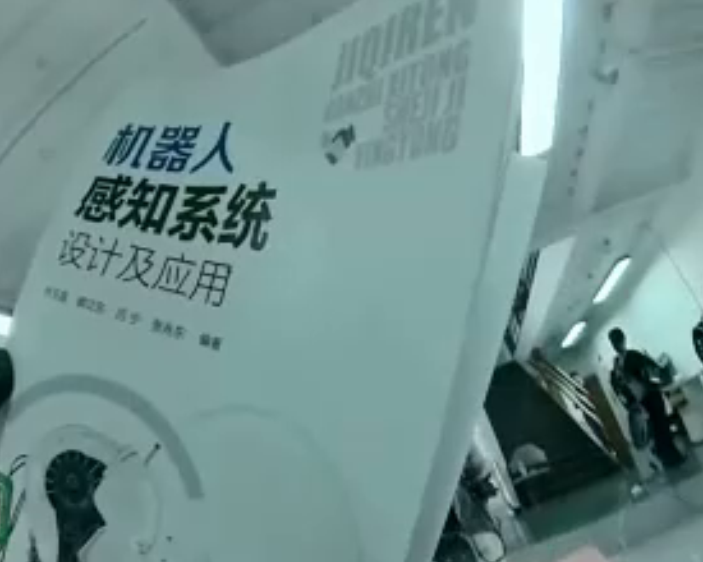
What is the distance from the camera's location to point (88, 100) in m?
1.538

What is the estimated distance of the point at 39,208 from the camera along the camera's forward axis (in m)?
1.792

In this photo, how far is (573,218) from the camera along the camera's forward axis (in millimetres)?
3197

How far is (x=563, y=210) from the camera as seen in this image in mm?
3276

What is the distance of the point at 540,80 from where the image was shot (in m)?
1.674

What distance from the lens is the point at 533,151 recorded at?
6.755ft

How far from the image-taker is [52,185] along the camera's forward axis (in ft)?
5.716
